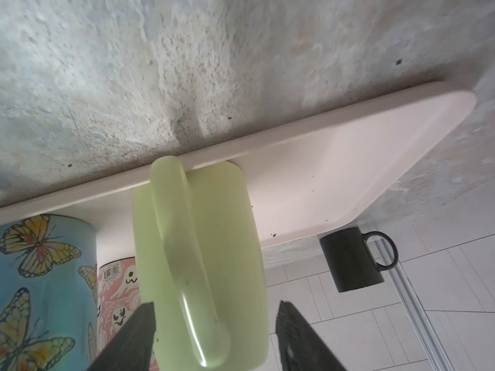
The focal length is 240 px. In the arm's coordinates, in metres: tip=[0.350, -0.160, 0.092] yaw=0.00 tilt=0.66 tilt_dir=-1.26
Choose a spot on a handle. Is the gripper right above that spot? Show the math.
Handle: pixel (210, 338)
Going straight down, the gripper lands at: (208, 286)
Offset right in the picture ≈ -0.004 m
Offset up in the picture ≈ -0.013 m
Picture right, in the arm's axes = (cos(yaw), sin(yaw)) = (cos(0.00), sin(0.00)) = (1.000, 0.000)
Picture up, in the arm's axes = (-sin(yaw), cos(yaw)) = (0.000, 1.000)
Move = offset right × picture right + offset up × picture up = -0.004 × (1.000, 0.000) + (-0.013) × (0.000, 1.000) = (-0.004, -0.013) m
Goal = tip + move = (0.350, -0.160) + (-0.004, -0.013) = (0.346, -0.173) m
Distance to move = √((-0.004)² + (-0.013)²) = 0.014 m
Lined up (within 0.02 m)? 0.014 < 0.02, so yes
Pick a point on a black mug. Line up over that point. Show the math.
Black mug: pixel (354, 266)
Going straight down, the gripper lands at: (208, 286)
Offset right in the picture ≈ 0.265 m
Offset up in the picture ≈ -0.348 m, after correcting for the viewing angle (in raw pixels, the point is above the landing spot)
Picture right, in the arm's axes = (cos(yaw), sin(yaw)) = (cos(0.00), sin(0.00)) = (1.000, 0.000)
Picture up, in the arm's axes = (-sin(yaw), cos(yaw)) = (0.000, 1.000)
Move = offset right × picture right + offset up × picture up = 0.265 × (1.000, 0.000) + (-0.348) × (0.000, 1.000) = (0.265, -0.348) m
Goal = tip + move = (0.350, -0.160) + (0.265, -0.348) = (0.615, -0.508) m
Distance to move = √(0.265² + (-0.348)²) = 0.437 m
Already lined up (within 0.02 m)? 0.437 ≥ 0.02, so no
